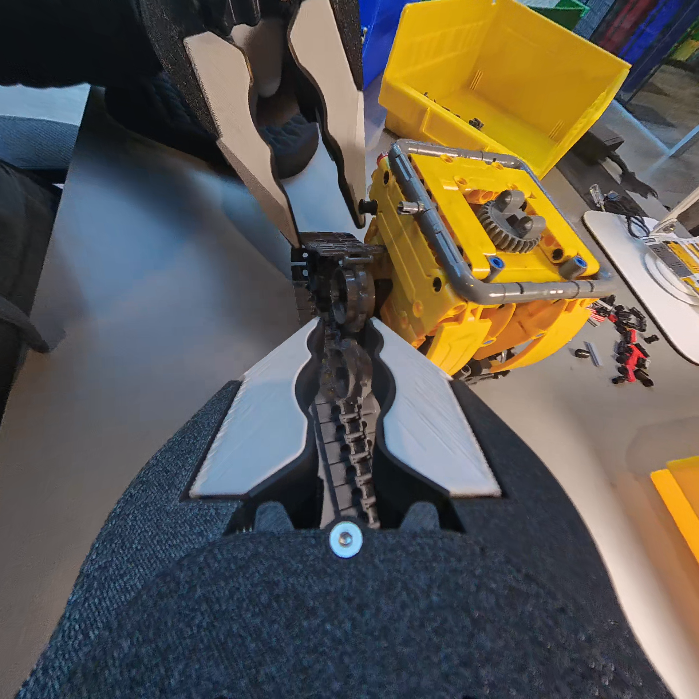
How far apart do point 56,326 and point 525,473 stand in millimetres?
241

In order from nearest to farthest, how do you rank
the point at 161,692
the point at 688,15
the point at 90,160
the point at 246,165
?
the point at 161,692
the point at 246,165
the point at 90,160
the point at 688,15

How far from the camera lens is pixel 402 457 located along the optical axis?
0.07m

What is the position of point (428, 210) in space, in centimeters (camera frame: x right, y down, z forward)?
(3.2, -5.5, 11.7)

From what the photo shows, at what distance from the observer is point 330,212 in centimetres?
27.6

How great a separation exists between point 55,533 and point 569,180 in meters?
0.63

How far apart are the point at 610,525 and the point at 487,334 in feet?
0.58

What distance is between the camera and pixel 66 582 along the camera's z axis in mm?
126

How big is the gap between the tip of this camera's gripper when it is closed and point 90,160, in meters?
0.26

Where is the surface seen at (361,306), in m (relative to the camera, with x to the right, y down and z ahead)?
(0.006, -0.020, 0.139)

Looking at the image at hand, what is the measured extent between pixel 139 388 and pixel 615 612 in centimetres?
20.4

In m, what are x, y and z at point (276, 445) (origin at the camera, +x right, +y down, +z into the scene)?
(-0.018, 0.024, 0.073)

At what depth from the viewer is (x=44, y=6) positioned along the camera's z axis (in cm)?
18.5

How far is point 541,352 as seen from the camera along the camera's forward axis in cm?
15.0

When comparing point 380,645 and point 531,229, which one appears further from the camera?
point 531,229

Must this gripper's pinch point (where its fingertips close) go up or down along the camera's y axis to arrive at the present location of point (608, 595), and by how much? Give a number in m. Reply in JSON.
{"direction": "down", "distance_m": 0.055}

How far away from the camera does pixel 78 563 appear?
129 millimetres

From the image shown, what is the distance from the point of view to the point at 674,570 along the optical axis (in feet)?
0.63

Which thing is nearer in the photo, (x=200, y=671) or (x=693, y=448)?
(x=200, y=671)

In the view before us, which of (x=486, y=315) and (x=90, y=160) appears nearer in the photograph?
(x=486, y=315)

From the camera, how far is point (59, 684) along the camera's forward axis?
4.0 centimetres

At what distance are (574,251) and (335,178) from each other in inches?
9.72

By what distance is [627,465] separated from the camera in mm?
221

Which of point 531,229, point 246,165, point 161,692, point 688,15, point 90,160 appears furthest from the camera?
point 688,15

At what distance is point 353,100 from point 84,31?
20.3cm

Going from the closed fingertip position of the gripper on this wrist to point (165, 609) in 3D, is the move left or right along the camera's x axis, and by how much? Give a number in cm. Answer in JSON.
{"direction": "left", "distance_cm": 2.7}

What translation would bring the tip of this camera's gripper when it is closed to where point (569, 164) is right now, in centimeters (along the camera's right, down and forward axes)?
(34.2, -27.3, 30.3)
